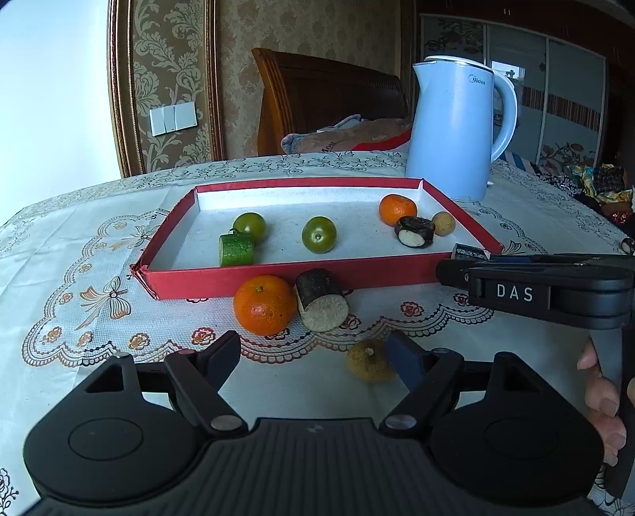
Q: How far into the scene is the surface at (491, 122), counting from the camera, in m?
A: 0.378 m
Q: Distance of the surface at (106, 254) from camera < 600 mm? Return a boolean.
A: True
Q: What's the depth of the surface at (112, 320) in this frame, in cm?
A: 20.3 cm
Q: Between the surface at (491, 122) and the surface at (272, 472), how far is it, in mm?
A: 519 mm
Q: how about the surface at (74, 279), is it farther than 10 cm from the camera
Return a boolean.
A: True
